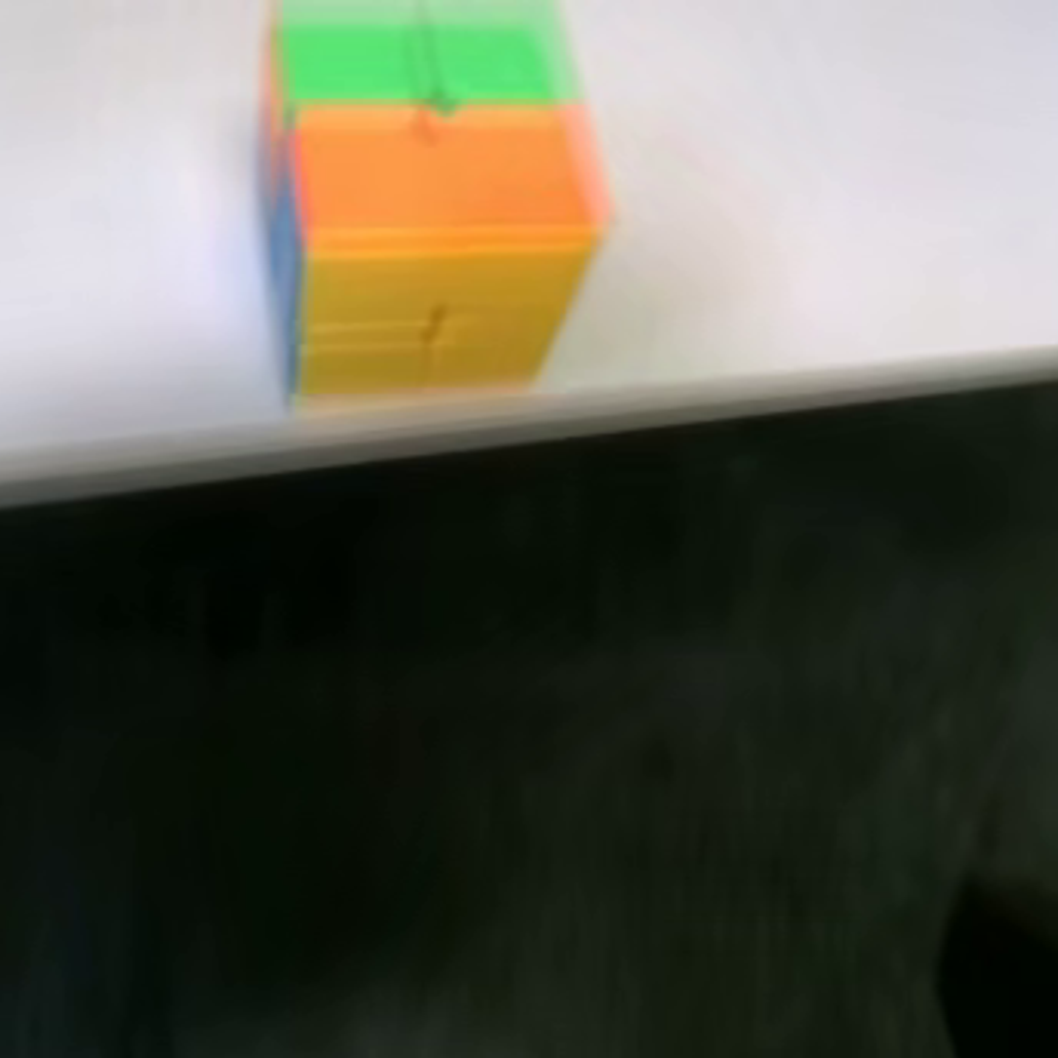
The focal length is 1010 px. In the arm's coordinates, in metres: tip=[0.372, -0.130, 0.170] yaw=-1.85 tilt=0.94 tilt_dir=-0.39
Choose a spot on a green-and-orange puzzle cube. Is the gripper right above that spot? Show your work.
Green-and-orange puzzle cube: pixel (429, 155)
Going straight down, the gripper lands at: (354, 963)
Error right in the picture ≈ -0.006 m, ignoring height (the point only appears right of the landing spot because of the viewpoint)
Error up in the picture ≈ 0.118 m
Picture right, in the arm's axes = (cos(yaw), sin(yaw)) = (cos(-1.85), sin(-1.85)) = (-0.276, -0.961)
Picture up, in the arm's axes = (-sin(yaw), cos(yaw)) = (0.961, -0.276)
Move = error right × picture right + error up × picture up = -0.006 × (-0.276, -0.961) + 0.118 × (0.961, -0.276) = (0.115, -0.027) m
New position = tip + move = (0.372, -0.130) + (0.115, -0.027) = (0.487, -0.157) m
Distance to move = √(0.115² + (-0.027)²) = 0.118 m
Lined up (within 0.02 m)? 0.118 ≥ 0.02, so no
